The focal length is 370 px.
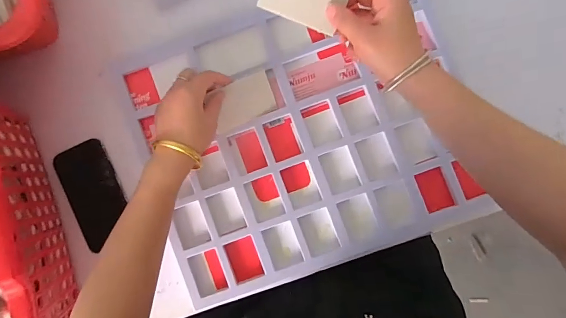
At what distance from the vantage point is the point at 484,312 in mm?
1238

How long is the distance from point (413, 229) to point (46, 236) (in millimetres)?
462

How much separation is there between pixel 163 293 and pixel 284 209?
20.2 centimetres

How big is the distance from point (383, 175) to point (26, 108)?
50.0 centimetres

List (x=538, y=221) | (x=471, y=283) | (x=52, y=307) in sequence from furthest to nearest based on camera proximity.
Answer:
1. (x=471, y=283)
2. (x=52, y=307)
3. (x=538, y=221)

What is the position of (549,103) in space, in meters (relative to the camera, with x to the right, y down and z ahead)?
(0.370, -0.079, 0.556)

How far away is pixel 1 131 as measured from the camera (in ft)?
1.298

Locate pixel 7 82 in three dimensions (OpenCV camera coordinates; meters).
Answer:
(-0.377, -0.105, 0.460)

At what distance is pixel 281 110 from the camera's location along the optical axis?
1.599ft

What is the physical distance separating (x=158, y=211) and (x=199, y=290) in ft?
0.518

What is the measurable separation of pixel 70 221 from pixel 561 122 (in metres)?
0.688

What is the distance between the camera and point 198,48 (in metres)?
0.483

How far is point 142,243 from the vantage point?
14.17 inches

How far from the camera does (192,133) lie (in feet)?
1.274

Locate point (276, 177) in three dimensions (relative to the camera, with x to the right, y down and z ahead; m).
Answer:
(-0.010, 0.024, 0.485)

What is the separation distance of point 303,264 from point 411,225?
148 mm

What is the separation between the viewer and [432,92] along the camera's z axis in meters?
0.366

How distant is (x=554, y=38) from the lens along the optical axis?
0.556m

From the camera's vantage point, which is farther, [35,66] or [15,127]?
[35,66]

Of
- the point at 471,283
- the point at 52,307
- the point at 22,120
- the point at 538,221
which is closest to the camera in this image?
the point at 538,221

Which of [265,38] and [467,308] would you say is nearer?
[265,38]

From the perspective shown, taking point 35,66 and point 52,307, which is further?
point 35,66

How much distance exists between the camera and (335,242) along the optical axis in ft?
1.591
